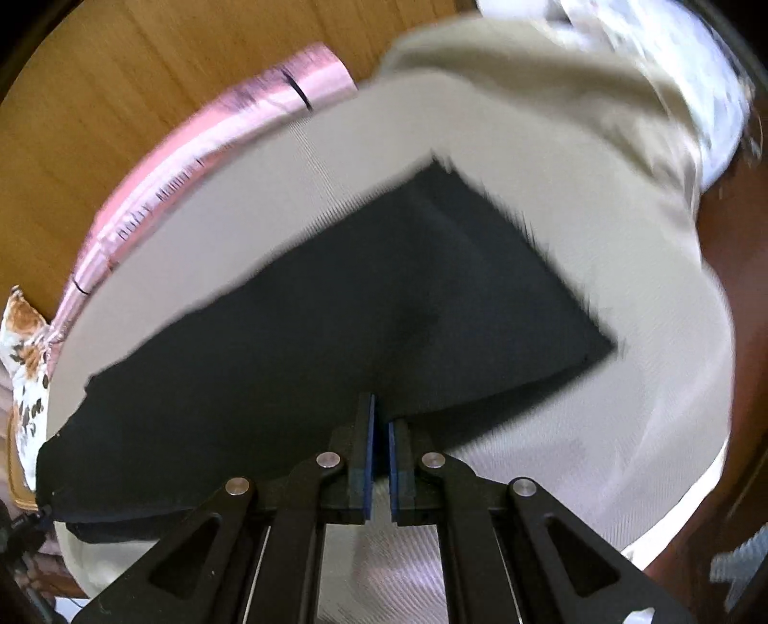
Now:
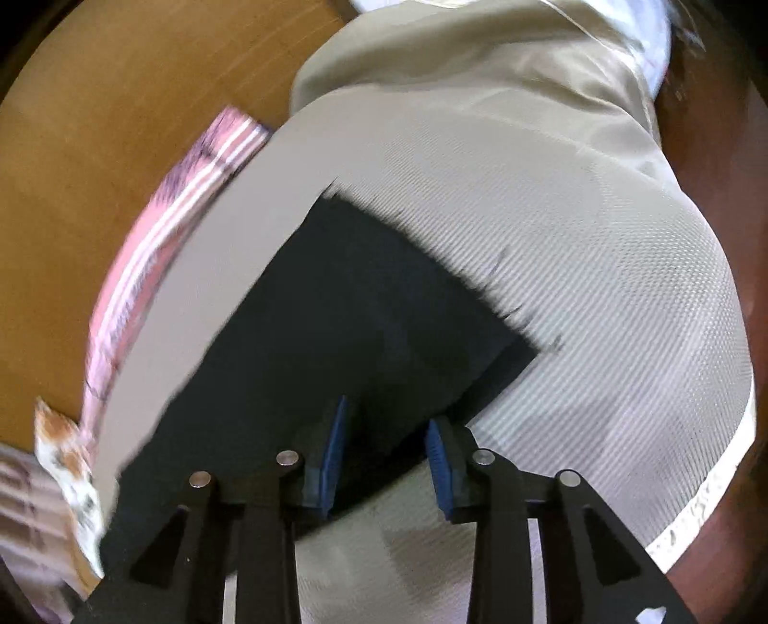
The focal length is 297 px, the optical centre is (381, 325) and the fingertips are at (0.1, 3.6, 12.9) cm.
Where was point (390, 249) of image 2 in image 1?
[489, 235]
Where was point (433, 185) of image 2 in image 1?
[534, 192]
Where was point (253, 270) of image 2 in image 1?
[318, 208]
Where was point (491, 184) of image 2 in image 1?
[584, 210]
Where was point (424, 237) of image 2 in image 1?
[528, 231]
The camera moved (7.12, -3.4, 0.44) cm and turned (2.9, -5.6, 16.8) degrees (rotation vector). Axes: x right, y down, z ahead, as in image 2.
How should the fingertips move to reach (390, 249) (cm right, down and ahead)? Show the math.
In image 1: (489, 235)
Lens distortion: too large to triangulate
Estimated depth ≈ 17.5 cm
Right of the camera = (x - centre x) × depth / focal length = (390 - 381) × 17.5 / 297 = 0.5 cm
Down from the camera = (y - centre y) × depth / focal length = (249 - 325) × 17.5 / 297 = -4.5 cm
Offset = (right, down, depth) - fingertips = (0.5, -4.5, 17.5) - (0.1, 3.6, 12.9) = (0.4, -8.1, 4.6) cm
Between the fingers? no
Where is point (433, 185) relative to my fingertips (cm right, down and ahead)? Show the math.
In image 1: (534, 192)
Lens distortion: too large to triangulate
Estimated depth ≈ 18.1 cm
Right of the camera ≈ 3.4 cm
Down from the camera ≈ -9.4 cm
Offset = (right, down, depth) - fingertips = (3.4, -9.4, 18.1) - (0.1, 3.6, 12.9) = (3.3, -13.0, 5.2) cm
Between the fingers? no
